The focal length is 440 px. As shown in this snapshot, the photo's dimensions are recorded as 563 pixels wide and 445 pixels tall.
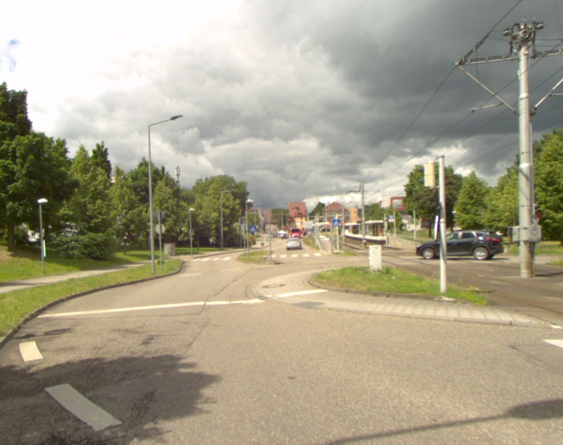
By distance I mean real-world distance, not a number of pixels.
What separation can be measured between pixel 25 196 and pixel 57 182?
2.25 metres

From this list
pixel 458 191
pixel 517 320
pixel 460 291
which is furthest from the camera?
pixel 458 191

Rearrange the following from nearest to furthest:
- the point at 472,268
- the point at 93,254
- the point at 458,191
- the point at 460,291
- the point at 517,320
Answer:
the point at 517,320
the point at 460,291
the point at 472,268
the point at 93,254
the point at 458,191

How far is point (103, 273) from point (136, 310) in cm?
1355

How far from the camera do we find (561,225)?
3970 centimetres

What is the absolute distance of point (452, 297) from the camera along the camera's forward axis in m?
10.1

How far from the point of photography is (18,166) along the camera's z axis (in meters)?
24.8

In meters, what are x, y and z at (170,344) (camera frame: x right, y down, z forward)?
(-1.93, 2.06, 7.06)

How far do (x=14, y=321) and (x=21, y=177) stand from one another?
18642 mm

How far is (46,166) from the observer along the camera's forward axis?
81.3 feet

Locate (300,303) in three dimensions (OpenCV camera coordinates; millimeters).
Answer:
(375, 2045, 11044)

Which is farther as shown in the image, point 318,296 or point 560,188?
point 560,188

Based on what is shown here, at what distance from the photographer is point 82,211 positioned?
1252 inches

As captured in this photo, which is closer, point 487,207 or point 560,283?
point 560,283

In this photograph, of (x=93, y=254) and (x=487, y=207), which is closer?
(x=93, y=254)

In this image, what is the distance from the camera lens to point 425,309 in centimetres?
928

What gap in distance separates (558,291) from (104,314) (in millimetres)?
11564

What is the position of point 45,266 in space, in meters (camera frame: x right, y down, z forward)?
(-12.45, 2.29, 21.03)

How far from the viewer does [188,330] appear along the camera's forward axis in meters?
8.23

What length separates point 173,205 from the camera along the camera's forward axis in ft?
157

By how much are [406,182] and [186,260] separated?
179 ft

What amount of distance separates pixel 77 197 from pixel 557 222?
1508 inches

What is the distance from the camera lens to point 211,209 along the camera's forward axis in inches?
2315
